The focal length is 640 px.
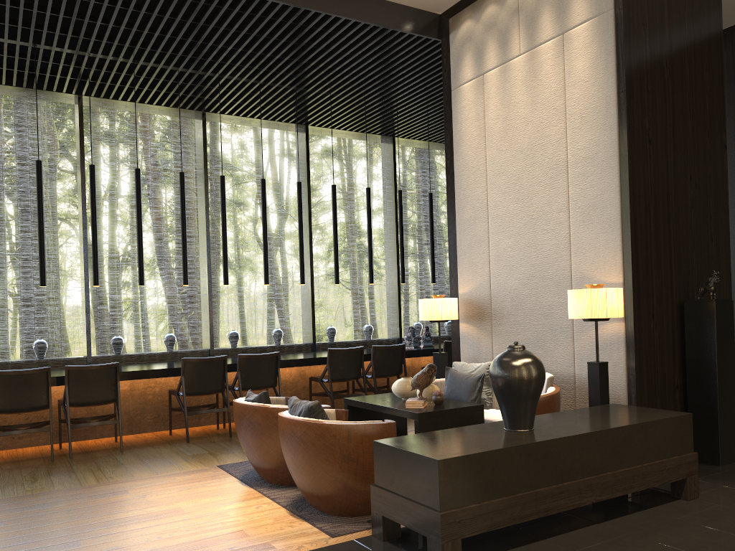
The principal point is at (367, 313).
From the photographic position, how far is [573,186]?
5.04m

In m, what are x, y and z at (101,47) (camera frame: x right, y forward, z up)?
(-2.64, 6.31, 2.64)

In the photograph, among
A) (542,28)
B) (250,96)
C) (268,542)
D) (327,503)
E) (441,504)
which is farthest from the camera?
(250,96)

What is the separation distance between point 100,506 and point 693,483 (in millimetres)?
3735

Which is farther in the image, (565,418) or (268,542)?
(565,418)

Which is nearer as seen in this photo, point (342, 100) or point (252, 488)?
point (252, 488)

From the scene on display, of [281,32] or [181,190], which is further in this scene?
[181,190]

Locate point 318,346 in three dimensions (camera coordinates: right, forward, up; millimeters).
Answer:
(-717, 9271, -493)

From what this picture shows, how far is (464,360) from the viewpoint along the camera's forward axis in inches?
247

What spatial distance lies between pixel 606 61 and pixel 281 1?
2.77m

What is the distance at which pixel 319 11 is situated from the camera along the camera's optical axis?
225 inches

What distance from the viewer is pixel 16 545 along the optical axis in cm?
347

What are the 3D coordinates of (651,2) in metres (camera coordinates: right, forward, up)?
(2.12, 4.74, 2.32)

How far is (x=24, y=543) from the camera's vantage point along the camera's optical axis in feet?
11.5

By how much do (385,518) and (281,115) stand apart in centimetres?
668

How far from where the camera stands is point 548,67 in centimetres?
522

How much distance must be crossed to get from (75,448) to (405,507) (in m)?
4.25

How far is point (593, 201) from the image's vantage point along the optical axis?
4872 millimetres

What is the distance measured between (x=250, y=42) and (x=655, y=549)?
18.9 ft

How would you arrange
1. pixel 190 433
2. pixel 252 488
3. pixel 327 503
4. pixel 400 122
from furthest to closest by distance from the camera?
pixel 400 122, pixel 190 433, pixel 252 488, pixel 327 503

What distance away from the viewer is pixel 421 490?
3020 millimetres

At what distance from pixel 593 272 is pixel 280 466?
9.08ft

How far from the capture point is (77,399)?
5.80 metres
